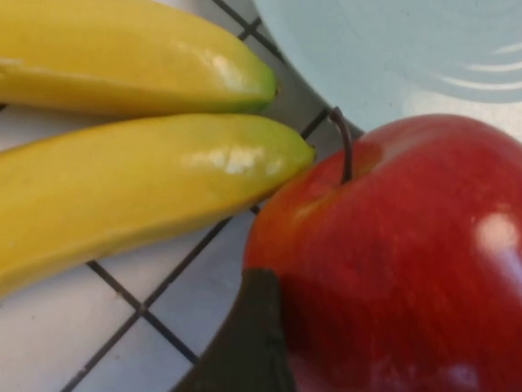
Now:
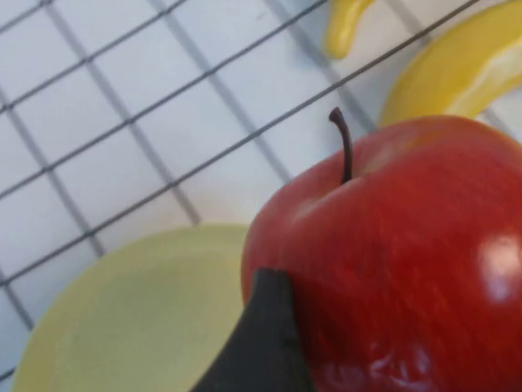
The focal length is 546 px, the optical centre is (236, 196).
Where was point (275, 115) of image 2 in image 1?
out of view
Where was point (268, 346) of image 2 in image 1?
on the gripper
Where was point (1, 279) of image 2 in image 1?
out of view
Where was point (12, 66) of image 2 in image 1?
out of view
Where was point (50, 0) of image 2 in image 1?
out of view
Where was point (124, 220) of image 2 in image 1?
out of view
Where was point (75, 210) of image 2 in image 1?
out of view
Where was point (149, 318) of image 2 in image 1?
out of view
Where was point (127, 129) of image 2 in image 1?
out of view
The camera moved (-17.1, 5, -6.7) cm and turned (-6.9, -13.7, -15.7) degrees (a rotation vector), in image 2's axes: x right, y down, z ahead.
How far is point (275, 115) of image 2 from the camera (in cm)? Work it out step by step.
Match in image 1: out of view, so can't triangulate
Estimated depth ~ 26.4 cm
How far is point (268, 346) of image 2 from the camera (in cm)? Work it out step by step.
Match in image 1: it moves with the camera, so can't triangulate
Estimated depth ~ 7.8 cm
